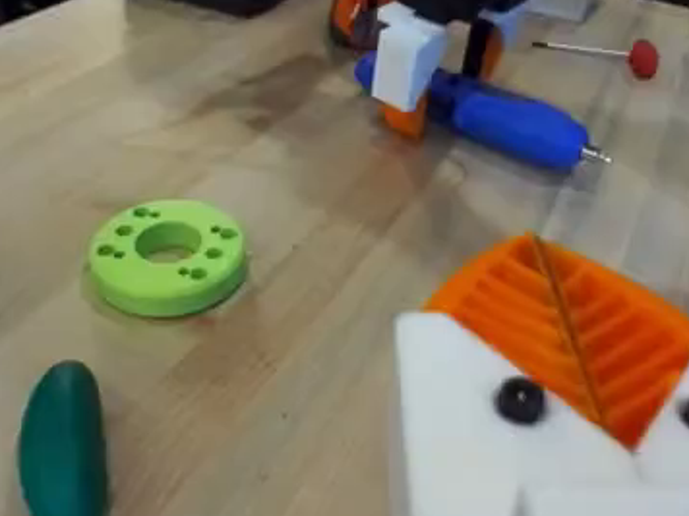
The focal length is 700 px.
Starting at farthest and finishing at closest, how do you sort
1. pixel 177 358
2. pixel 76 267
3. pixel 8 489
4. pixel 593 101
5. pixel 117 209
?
pixel 593 101
pixel 117 209
pixel 76 267
pixel 177 358
pixel 8 489

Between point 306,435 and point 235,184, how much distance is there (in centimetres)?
21.7

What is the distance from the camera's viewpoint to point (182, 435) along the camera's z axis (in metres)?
0.34

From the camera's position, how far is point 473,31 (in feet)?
1.82

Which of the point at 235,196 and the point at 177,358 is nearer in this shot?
the point at 177,358

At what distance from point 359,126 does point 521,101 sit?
0.13m

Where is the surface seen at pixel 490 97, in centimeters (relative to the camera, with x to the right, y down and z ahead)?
(11.3, -12.4, 53.8)

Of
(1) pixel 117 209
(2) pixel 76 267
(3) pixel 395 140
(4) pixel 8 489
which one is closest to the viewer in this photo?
(4) pixel 8 489

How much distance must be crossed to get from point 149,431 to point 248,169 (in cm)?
23.1

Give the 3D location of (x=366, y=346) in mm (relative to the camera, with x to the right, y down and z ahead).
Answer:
(12, 48, 386)

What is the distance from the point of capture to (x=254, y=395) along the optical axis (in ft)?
1.17

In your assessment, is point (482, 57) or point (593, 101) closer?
point (482, 57)

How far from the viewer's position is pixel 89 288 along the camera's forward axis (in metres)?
0.41

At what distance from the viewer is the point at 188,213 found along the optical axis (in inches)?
17.07

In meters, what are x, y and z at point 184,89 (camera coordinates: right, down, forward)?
(-0.137, -0.144, 0.603)

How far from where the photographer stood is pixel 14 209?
46.0cm

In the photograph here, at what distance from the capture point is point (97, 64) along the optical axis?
0.63 m

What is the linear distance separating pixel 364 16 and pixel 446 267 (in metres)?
0.31

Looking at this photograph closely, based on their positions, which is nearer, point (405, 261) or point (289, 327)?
point (289, 327)

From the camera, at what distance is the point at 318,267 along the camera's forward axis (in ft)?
1.43

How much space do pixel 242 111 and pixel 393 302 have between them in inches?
9.78

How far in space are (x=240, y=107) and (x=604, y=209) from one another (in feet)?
0.98

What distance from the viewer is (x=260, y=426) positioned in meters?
0.34
